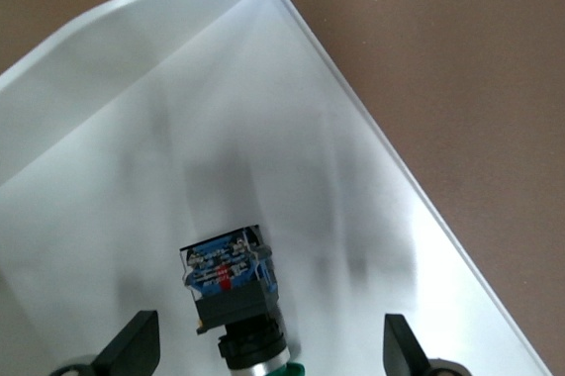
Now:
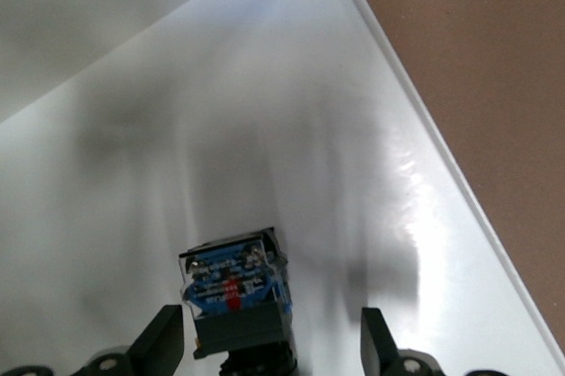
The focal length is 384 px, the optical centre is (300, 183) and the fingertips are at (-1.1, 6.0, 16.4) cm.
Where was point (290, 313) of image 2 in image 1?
[275, 292]
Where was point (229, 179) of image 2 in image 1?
[220, 191]
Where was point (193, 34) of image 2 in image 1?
[180, 77]
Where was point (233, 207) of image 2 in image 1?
[225, 213]
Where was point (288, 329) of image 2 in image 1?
[273, 305]
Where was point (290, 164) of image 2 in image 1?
[269, 175]
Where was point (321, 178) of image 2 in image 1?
[296, 185]
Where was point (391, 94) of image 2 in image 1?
[348, 113]
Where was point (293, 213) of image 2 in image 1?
[274, 212]
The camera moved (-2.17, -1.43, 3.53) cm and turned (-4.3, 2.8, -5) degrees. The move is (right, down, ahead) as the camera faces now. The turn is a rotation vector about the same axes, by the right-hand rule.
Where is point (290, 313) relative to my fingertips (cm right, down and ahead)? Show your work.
Match in image 1: (275, 292)
Lens distortion: small
Without the rotation = (275, 292) rotated by (4.3, -2.8, 5) degrees = (249, 259)
Disparity in y = 259 - 313 = -54 px
Pixels from centre = 259 - 183 = 76 px
Depth = (focal length * move down - pixels from centre * move ahead) / disparity = (384 * (-1.43) - 76 * 3.53) / (-54) = (-549.12 - 268.28) / (-54) = -817.4 / (-54) = 15.1 cm
Right of the camera = (x - centre x) * depth / focal length = (290 - 300) * 15.1 / 384 = -0.4 cm
Down from the camera = (y - centre y) * depth / focal length = (313 - 183) * 15.1 / 384 = 5.1 cm
Offset = (right, down, depth) - fingertips = (-0.4, 5.1, 15.1) - (-1.1, 6.0, 16.4) = (0.7, -0.9, -1.3) cm
If I closed now, would that point be between the fingertips? yes
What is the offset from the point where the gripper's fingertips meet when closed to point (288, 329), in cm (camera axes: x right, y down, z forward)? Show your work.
Match in image 1: (273, 305)
Lens distortion: small
Without the rotation = (273, 305) rotated by (4.3, -2.8, 5) degrees = (246, 271)
Disparity in y = 271 - 329 = -58 px
Pixels from centre = 271 - 183 = 88 px
Depth = (focal length * move down - pixels from centre * move ahead) / disparity = (384 * (-1.43) - 88 * 3.53) / (-58) = (-549.12 - 310.64) / (-58) = -859.76 / (-58) = 14.8 cm
Right of the camera = (x - centre x) * depth / focal length = (288 - 300) * 14.8 / 384 = -0.5 cm
Down from the camera = (y - centre y) * depth / focal length = (329 - 183) * 14.8 / 384 = 5.6 cm
Offset = (right, down, depth) - fingertips = (-0.5, 5.6, 14.8) - (-1.1, 6.0, 16.4) = (0.6, -0.4, -1.6) cm
If I closed now, would that point be between the fingertips? yes
